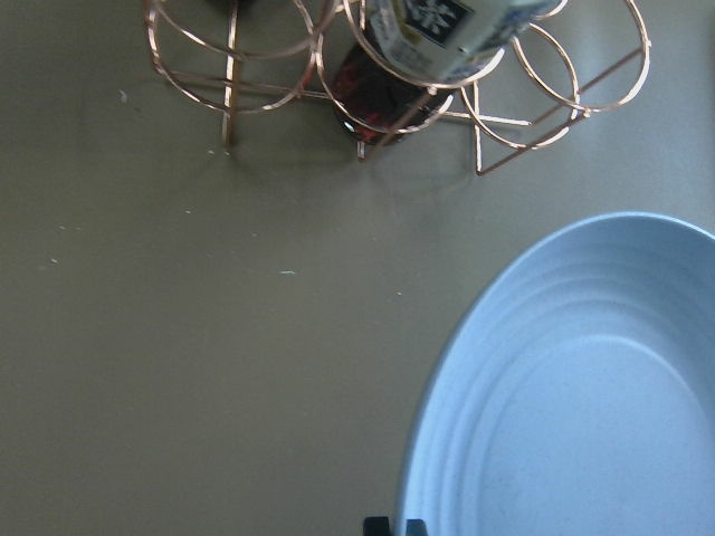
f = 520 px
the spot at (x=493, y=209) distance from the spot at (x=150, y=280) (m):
0.24
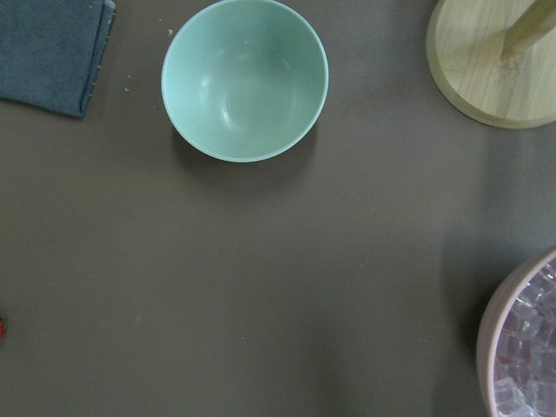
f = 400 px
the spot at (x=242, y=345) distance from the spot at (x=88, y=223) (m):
0.19
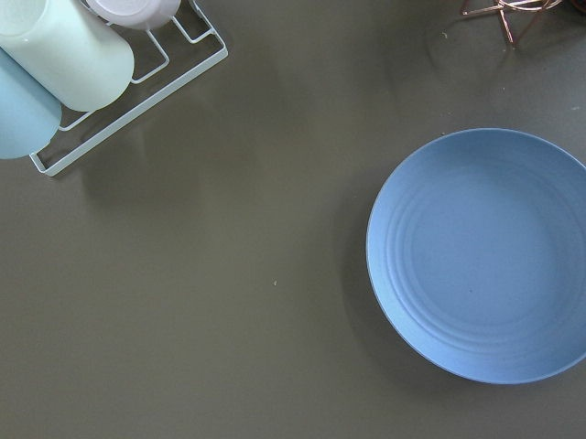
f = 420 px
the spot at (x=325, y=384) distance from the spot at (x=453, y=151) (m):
0.25
